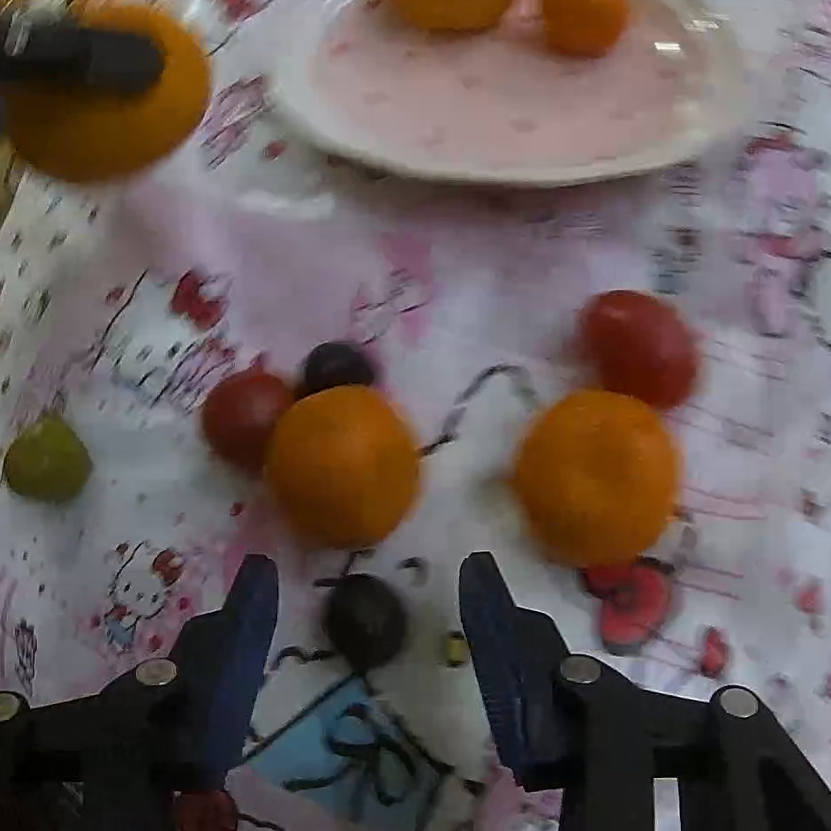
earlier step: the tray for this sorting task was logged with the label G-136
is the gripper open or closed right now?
it's open
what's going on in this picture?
a black gripper is held over a table with a hello kitty cloth, where orange, red, green and dark round fruits are scattered near a plate.
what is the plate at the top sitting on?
the plate is on a tablecloth with a cartoon print.
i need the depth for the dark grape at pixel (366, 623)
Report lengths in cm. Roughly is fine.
13 cm
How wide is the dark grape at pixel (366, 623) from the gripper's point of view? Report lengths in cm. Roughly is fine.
2 cm
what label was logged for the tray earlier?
the tray was logged with the label G-136.
